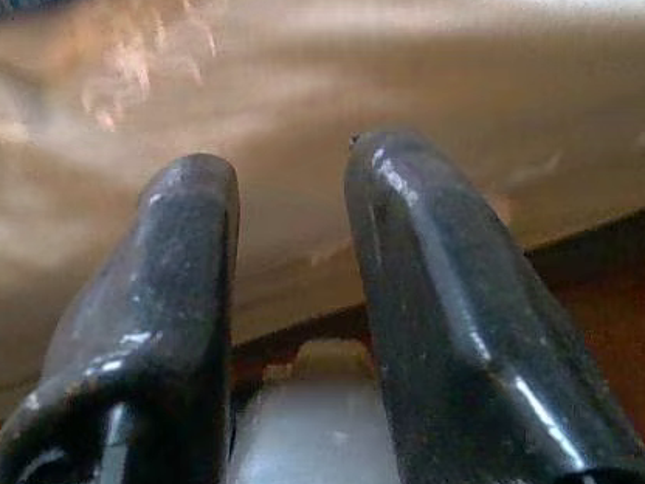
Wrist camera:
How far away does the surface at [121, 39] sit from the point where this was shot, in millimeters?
179 mm.
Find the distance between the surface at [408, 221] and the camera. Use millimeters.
70 mm.
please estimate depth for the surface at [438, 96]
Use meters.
0.204 m.
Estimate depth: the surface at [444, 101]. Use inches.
8.1 in.
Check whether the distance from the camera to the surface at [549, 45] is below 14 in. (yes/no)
Yes.
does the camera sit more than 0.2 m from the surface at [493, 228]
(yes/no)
No.
